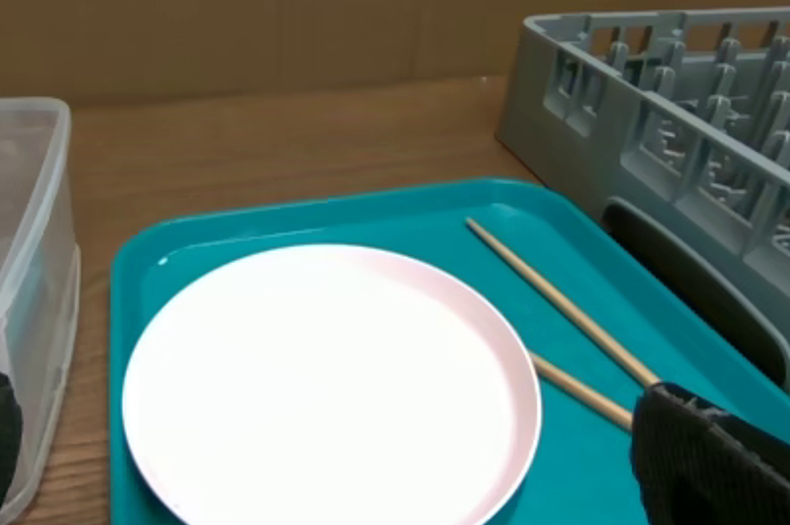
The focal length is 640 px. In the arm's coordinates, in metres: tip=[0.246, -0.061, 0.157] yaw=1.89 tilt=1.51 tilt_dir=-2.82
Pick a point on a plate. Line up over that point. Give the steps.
Plate: pixel (334, 409)
Where the gripper would land: below the image
Gap right in the image ≈ 0.010 m
Gap up in the image ≈ 0.139 m
Image right, in the arm's axes = (cos(yaw), sin(yaw)) = (cos(1.89), sin(1.89)) = (-0.314, 0.949)
Image up, in the arm's axes = (-sin(yaw), cos(yaw)) = (-0.949, -0.314)
Move = gap right × image right + gap up × image up = 0.010 × (-0.314, 0.949) + 0.139 × (-0.949, -0.314) = (-0.135, -0.034) m
Target = tip + move = (0.246, -0.061) + (-0.135, -0.034) = (0.111, -0.095) m
Length of the move = √((-0.135)² + (-0.034)²) = 0.139 m
Lined up already (within 0.02 m)? 0.139 ≥ 0.02, so no
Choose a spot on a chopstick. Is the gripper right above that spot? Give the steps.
Chopstick: pixel (601, 338)
Where the gripper would land: below the image
Gap right in the image ≈ 0.153 m
Gap up in the image ≈ 0.191 m
Image right, in the arm's axes = (cos(yaw), sin(yaw)) = (cos(1.89), sin(1.89)) = (-0.314, 0.949)
Image up, in the arm's axes = (-sin(yaw), cos(yaw)) = (-0.949, -0.314)
Move = gap right × image right + gap up × image up = 0.153 × (-0.314, 0.949) + 0.191 × (-0.949, -0.314) = (-0.229, 0.085) m
Target = tip + move = (0.246, -0.061) + (-0.229, 0.085) = (0.017, 0.024) m
Length of the move = √((-0.229)² + 0.085²) = 0.244 m
Lined up (within 0.02 m)? 0.244 ≥ 0.02, so no
